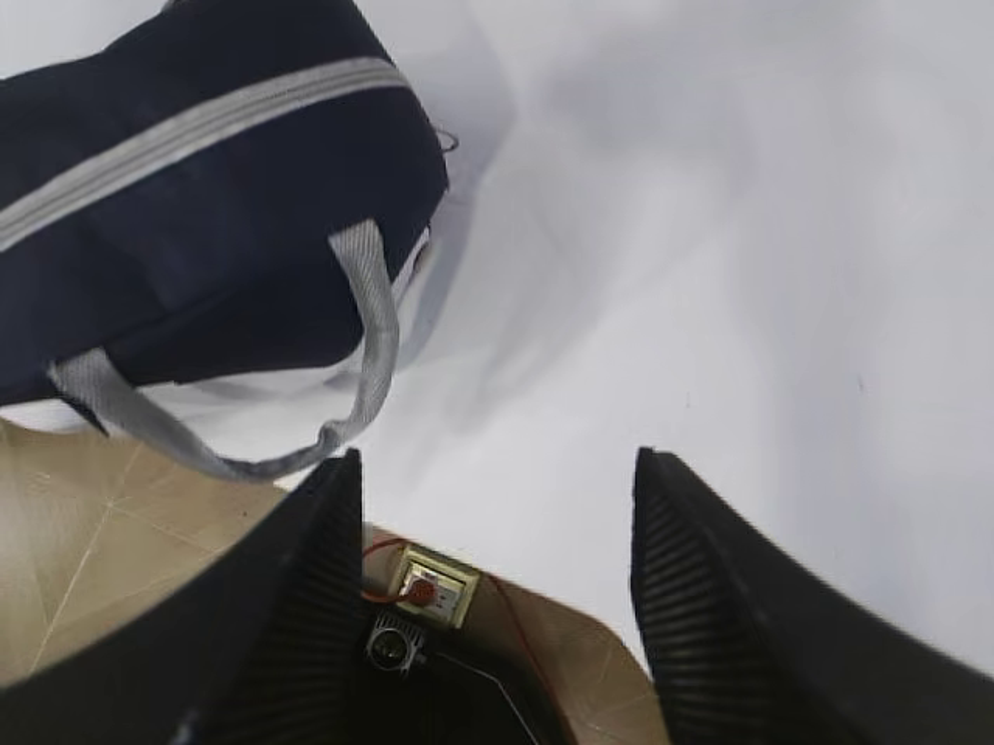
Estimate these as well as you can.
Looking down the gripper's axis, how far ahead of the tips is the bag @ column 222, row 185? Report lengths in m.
I'd say 0.176 m.
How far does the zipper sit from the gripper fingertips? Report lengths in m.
0.211 m from the fingertips.
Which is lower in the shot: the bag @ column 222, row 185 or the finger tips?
In the shot, the finger tips appear lower than the bag @ column 222, row 185.
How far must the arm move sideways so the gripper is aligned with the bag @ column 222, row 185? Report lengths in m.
That's 0.093 m left.
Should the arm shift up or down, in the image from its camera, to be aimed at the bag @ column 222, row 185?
Nudge it up.
